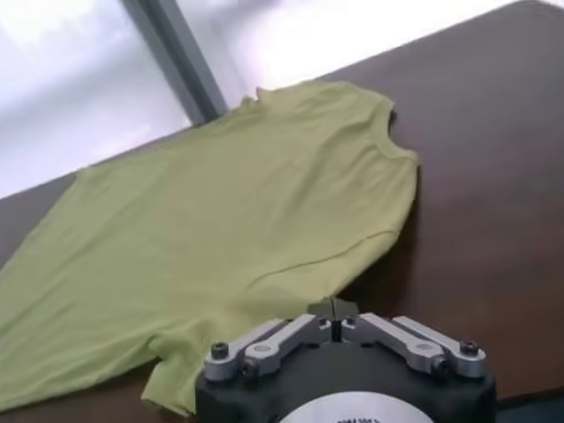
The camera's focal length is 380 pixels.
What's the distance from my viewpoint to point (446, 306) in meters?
0.25 m or so.
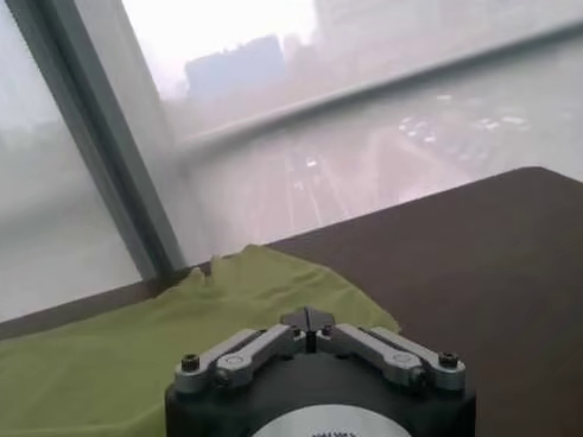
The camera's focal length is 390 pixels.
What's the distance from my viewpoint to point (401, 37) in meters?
0.70 m or so.
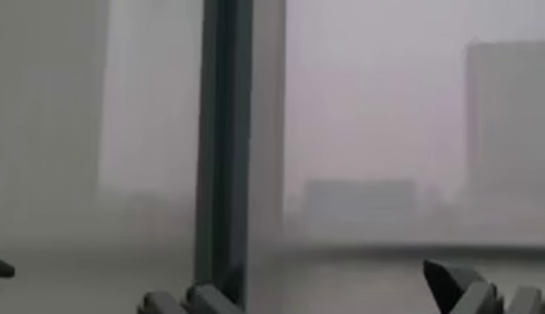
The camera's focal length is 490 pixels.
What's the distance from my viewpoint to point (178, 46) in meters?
0.98 m or so.
